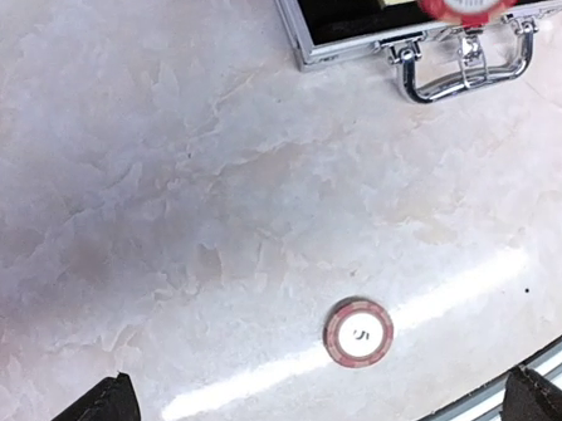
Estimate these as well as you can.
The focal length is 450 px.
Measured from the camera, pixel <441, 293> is 25.6 cm away.
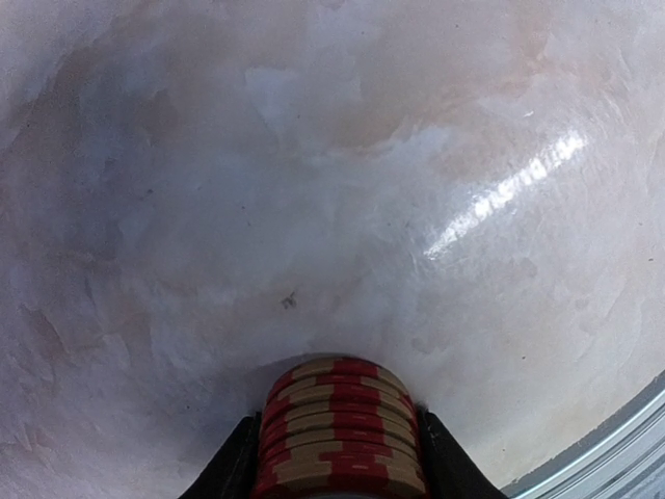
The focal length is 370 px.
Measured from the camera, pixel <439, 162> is 7.4 cm away.
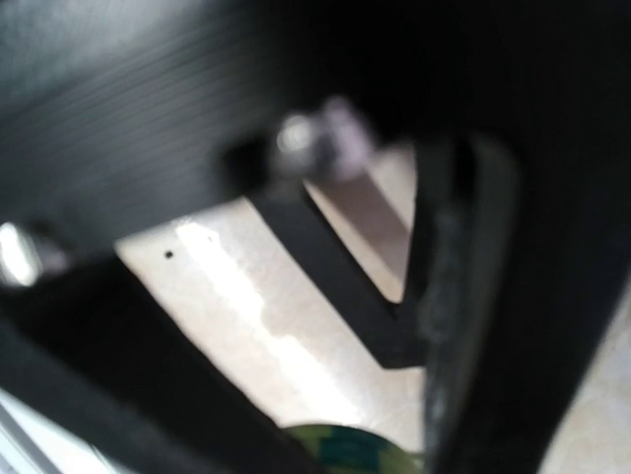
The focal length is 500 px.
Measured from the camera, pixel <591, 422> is 16.3 cm away.
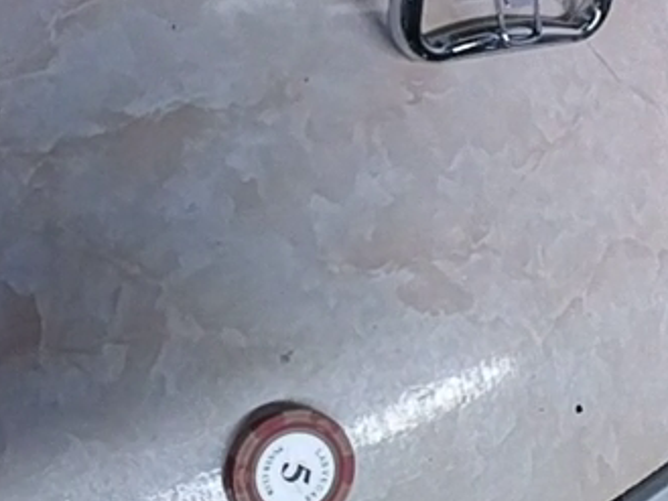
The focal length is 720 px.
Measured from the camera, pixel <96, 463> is 19.4 cm away.
